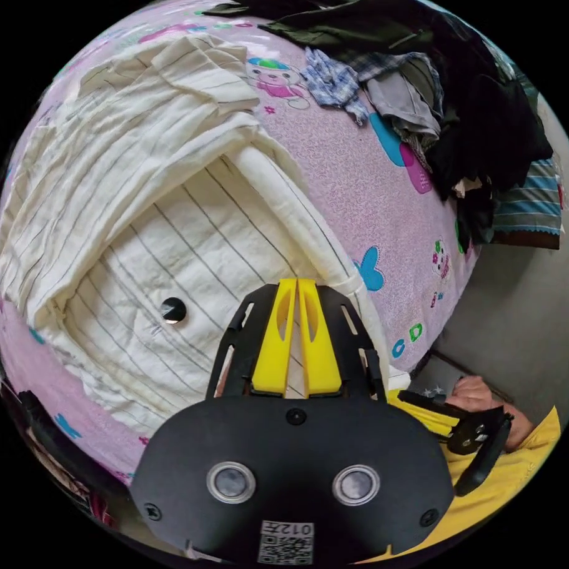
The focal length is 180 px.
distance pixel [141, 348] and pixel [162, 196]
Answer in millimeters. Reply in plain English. The real-world distance between pixel [141, 348] and pixel [162, 196] is approximately 148 mm.
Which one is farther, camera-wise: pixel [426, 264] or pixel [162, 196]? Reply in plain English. Looking at pixel [426, 264] and pixel [162, 196], the one further back is pixel [426, 264].
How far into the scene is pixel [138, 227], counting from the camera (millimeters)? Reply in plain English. Measured from the camera, pixel [138, 227] is 117 mm away.
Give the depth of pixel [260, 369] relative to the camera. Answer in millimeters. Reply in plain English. The camera is separated from pixel [260, 369] by 68 mm.
